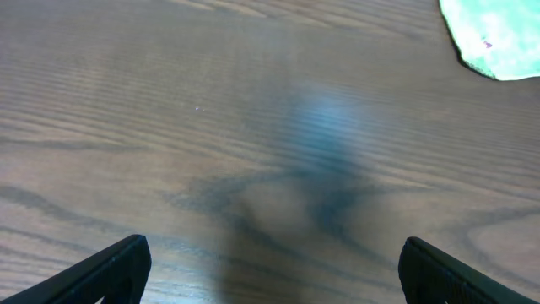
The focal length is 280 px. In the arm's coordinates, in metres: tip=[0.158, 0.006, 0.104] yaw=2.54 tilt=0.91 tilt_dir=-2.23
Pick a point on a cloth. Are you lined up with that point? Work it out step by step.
Cloth: at (494, 25)
Spot straight below the gripper: (258, 268)
Offset right in the picture ≈ 0.275 m
Offset up in the picture ≈ 0.269 m
Picture right, in the arm's axes = (cos(yaw), sin(yaw)) = (cos(2.54), sin(2.54)) = (-0.824, 0.566)
Picture up, in the arm's axes = (-sin(yaw), cos(yaw)) = (-0.566, -0.824)
Move = offset right × picture right + offset up × picture up = 0.275 × (-0.824, 0.566) + 0.269 × (-0.566, -0.824) = (-0.379, -0.066) m
Goal = tip + move = (0.158, 0.006) + (-0.379, -0.066) = (-0.221, -0.060) m
Distance to move = √((-0.379)² + (-0.066)²) = 0.385 m
Lined up (within 0.02 m)? 0.385 ≥ 0.02, so no
